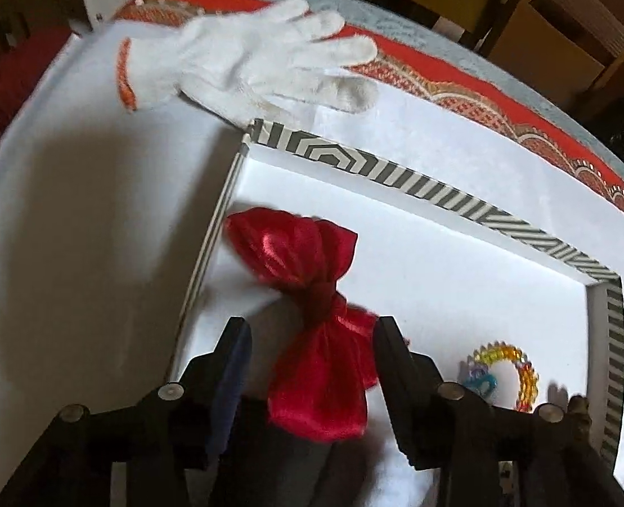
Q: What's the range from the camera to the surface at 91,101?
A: ~17.2 cm
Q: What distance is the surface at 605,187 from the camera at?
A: ~33.4 cm
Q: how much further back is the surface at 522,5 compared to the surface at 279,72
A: ~24.9 cm
